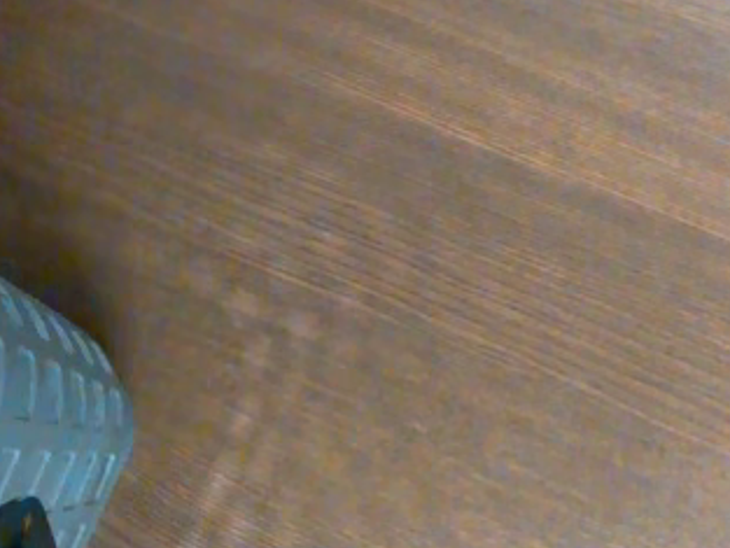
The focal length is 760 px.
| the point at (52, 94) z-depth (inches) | 17.8 |
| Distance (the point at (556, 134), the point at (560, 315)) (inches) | 4.0 |
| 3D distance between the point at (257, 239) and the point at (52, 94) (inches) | 6.1 |
